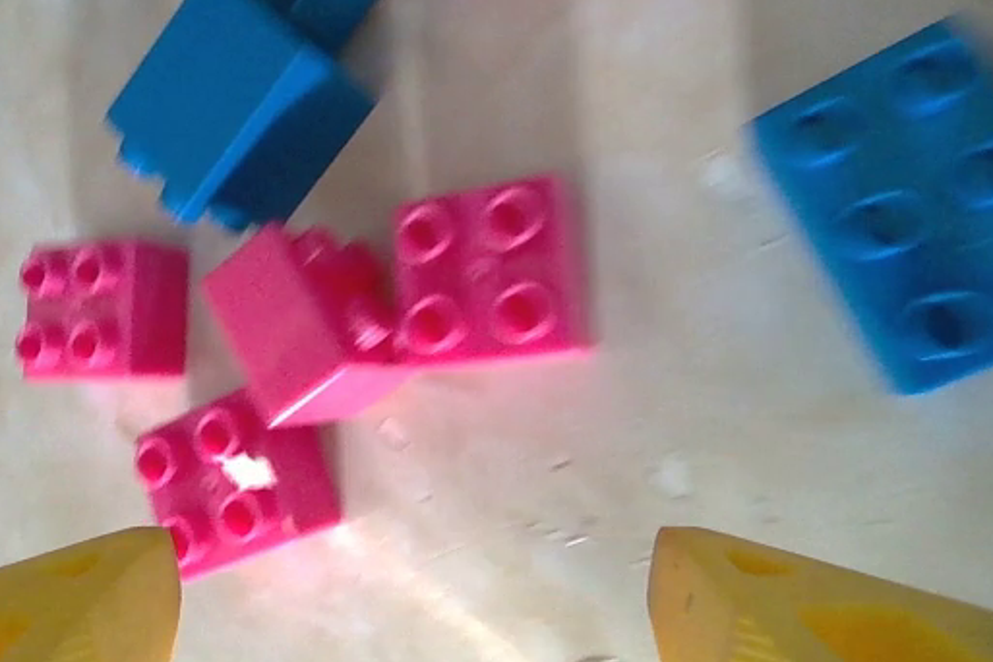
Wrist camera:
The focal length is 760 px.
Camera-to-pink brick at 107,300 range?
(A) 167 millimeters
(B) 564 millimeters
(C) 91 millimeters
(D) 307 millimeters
A
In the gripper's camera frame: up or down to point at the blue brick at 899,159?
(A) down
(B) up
B
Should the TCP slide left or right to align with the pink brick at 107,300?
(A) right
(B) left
B
